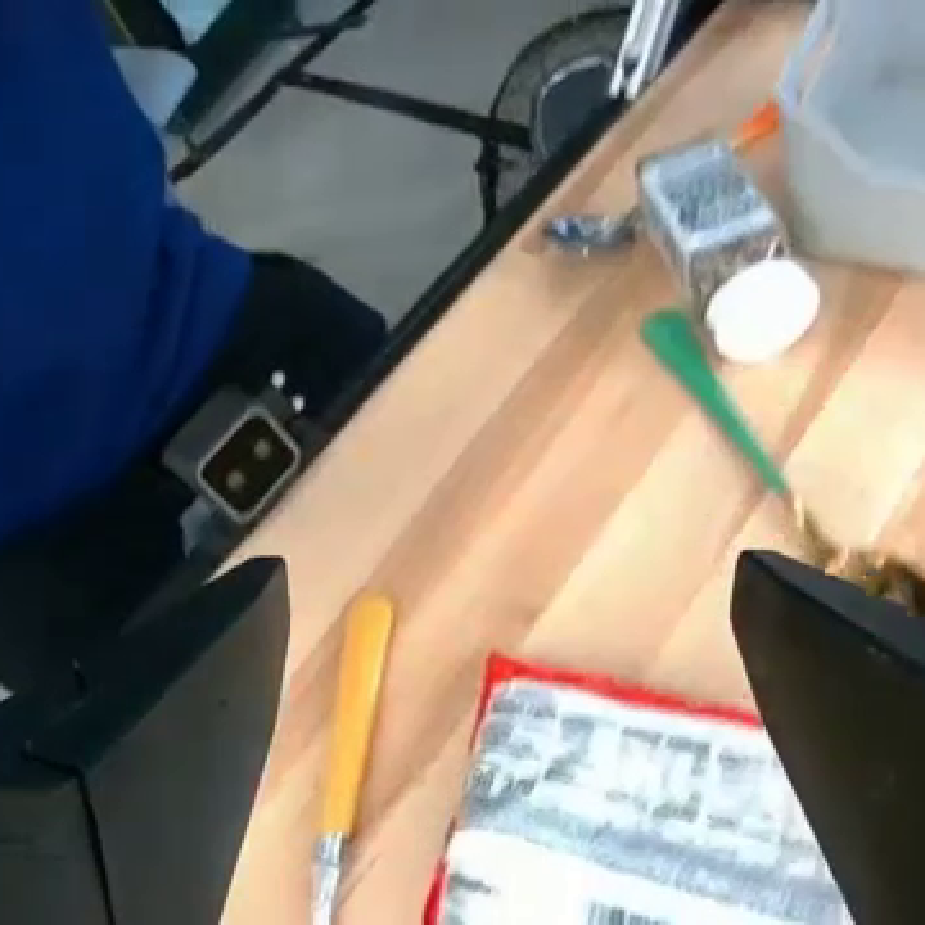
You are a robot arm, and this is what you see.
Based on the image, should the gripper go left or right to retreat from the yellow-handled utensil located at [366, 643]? right
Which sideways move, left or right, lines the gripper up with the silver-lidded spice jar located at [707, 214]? right
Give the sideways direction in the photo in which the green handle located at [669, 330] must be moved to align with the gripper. left
